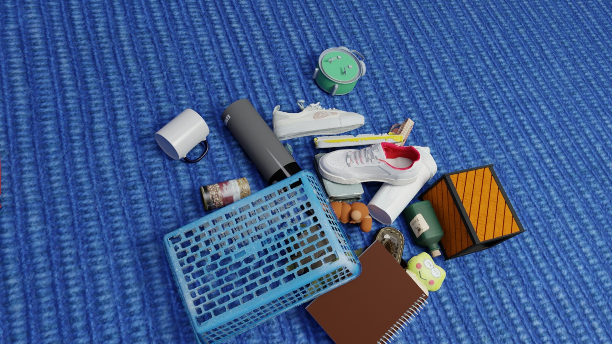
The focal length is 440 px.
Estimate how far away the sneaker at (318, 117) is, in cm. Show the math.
Opposite edges: (272, 125), (363, 115)
Physical size across the view ≈ 23.2 cm
Size in pixels = sqrt((363 - 272)^2 + (125 - 115)^2) = 92 px
Distance from the camera = focal length * physical size / size in pixels = 440 * 23.2 / 92 = 111.0 cm
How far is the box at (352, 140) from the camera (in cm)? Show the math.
Opposite edges: (314, 143), (403, 137)
Physical size across the view ≈ 21.8 cm
Size in pixels = sqrt((403 - 314)^2 + (143 - 137)^2) = 89 px
Distance from the camera = focal length * physical size / size in pixels = 440 * 21.8 / 89 = 107.8 cm
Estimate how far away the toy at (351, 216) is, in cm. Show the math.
Opposite edges: (330, 203), (372, 221)
Physical size across the view ≈ 10.6 cm
Size in pixels = sqrt((372 - 330)^2 + (221 - 203)^2) = 46 px
Distance from the camera = focal length * physical size / size in pixels = 440 * 10.6 / 46 = 101.4 cm
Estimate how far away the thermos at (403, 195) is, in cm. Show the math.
Opposite edges: (429, 149), (373, 218)
Physical size across the view ≈ 22.0 cm
Size in pixels = sqrt((429 - 373)^2 + (218 - 149)^2) = 89 px
Distance from the camera = focal length * physical size / size in pixels = 440 * 22.0 / 89 = 108.8 cm
